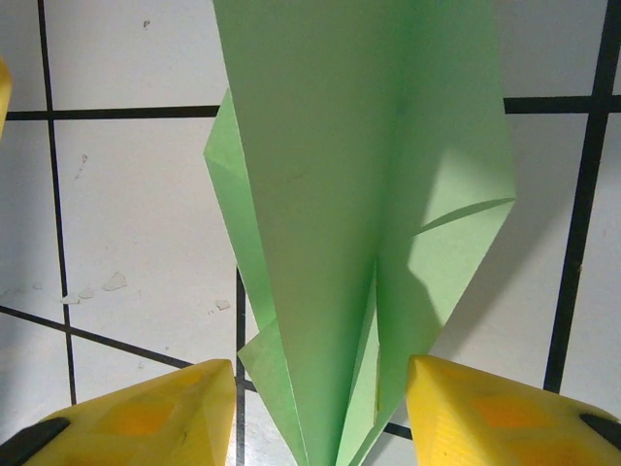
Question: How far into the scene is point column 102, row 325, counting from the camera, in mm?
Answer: Approximately 174 millimeters.

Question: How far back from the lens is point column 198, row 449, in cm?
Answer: Approximately 7.0 centimeters.

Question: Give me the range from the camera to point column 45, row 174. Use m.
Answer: Approximately 0.174 meters.

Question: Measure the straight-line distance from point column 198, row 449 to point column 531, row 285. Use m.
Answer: Approximately 0.090 meters.

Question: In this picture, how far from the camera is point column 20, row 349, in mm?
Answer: Approximately 205 millimeters.

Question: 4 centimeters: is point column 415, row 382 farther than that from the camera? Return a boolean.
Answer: True

